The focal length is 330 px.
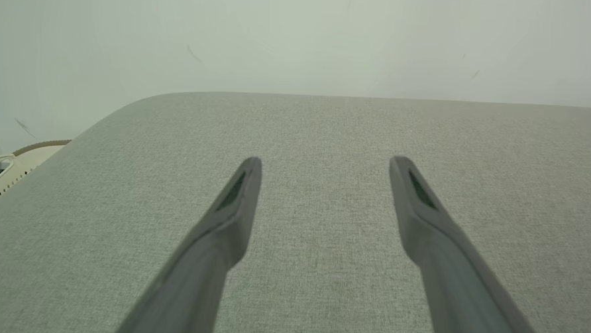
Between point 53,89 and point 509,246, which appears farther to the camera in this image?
point 53,89

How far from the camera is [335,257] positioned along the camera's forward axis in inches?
9.00

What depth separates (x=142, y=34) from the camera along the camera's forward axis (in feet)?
1.989

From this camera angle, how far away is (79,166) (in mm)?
341

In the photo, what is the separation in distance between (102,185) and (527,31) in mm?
679

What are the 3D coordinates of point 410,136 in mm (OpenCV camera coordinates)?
(125, -32, 345)

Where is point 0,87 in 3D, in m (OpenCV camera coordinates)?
(-0.634, -0.170, 0.702)

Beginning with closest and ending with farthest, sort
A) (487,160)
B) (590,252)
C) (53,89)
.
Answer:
(590,252) → (487,160) → (53,89)

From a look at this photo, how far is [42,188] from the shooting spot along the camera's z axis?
31.7 centimetres

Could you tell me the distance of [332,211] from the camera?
0.850 feet

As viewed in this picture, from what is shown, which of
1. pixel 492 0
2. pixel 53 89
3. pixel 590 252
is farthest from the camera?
pixel 53 89

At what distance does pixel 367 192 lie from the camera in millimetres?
273

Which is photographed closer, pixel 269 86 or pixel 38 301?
pixel 38 301

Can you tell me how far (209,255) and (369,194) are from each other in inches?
8.35

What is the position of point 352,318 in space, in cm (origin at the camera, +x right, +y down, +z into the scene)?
(3.4, 9.0, 19.8)

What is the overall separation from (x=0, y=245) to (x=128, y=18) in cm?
47.8

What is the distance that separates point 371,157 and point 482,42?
1.351ft

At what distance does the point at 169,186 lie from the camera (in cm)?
29.6

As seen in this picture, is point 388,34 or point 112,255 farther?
point 388,34

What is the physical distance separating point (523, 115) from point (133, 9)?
66.4cm

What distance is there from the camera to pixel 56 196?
0.993 feet

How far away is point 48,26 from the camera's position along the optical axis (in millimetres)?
618

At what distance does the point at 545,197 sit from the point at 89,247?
1.192ft
